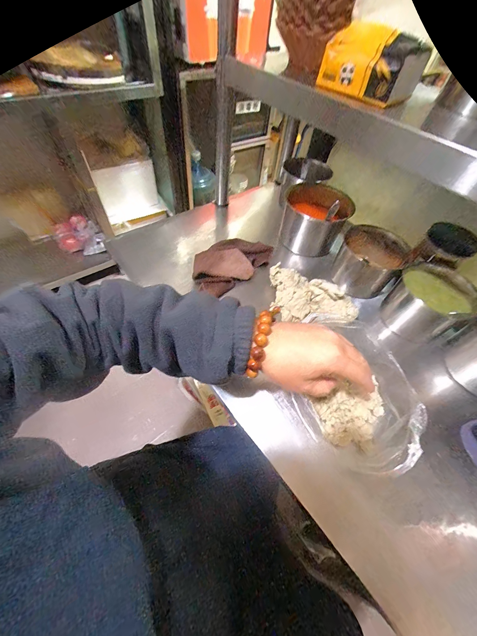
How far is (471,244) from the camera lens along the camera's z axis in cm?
49.6

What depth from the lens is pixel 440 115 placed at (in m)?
0.408

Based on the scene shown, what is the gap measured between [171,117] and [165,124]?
0.156 feet

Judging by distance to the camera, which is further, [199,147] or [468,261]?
[199,147]

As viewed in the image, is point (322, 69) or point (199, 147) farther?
point (199, 147)

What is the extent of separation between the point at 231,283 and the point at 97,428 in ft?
3.241

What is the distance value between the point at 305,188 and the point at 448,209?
1.090ft

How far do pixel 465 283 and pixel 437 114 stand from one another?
285mm

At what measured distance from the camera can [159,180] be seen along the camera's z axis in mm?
1550

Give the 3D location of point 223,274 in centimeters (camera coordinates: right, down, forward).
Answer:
(-3.1, -8.9, 51.5)

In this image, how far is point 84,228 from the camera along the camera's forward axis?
61.74 inches

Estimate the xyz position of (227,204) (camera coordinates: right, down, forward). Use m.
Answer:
(-0.031, -0.328, 0.724)

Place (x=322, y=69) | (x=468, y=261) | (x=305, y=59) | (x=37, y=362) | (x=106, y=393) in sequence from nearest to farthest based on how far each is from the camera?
(x=37, y=362)
(x=322, y=69)
(x=305, y=59)
(x=468, y=261)
(x=106, y=393)

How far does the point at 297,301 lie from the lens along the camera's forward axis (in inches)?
18.37

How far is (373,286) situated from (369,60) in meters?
0.351

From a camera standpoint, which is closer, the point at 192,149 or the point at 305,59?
the point at 305,59

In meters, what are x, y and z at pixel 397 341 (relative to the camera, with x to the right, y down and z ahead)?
(0.340, 0.051, 0.537)

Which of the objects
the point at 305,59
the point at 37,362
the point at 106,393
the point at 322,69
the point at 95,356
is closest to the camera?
the point at 37,362

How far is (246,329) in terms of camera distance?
0.284m

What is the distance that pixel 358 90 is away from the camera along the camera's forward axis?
354 millimetres

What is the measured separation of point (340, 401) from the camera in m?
0.373

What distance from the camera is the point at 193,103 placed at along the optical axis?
1.294 m

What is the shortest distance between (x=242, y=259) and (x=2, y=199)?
141.6 cm
